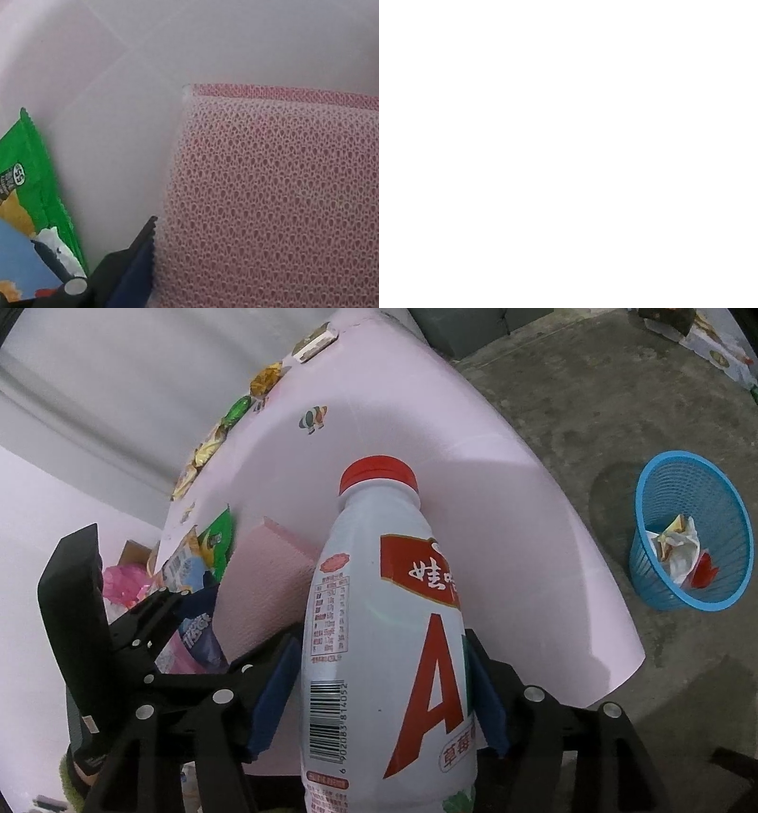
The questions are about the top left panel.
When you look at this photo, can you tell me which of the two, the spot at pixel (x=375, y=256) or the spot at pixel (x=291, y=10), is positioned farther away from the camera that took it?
spot at pixel (x=291, y=10)
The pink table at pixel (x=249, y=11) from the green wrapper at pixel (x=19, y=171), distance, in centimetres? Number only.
15.4
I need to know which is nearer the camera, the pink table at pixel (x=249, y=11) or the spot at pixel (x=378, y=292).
spot at pixel (x=378, y=292)
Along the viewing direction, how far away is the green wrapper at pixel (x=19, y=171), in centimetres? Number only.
16.5
